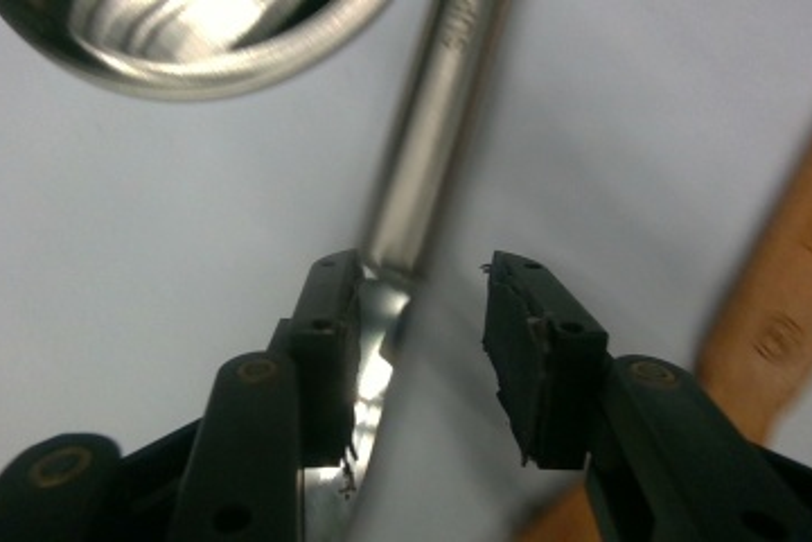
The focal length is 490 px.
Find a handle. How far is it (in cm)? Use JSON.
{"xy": [461, 32], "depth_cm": 13.7}
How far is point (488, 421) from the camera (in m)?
0.136
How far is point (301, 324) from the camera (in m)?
0.078
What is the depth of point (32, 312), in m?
0.144
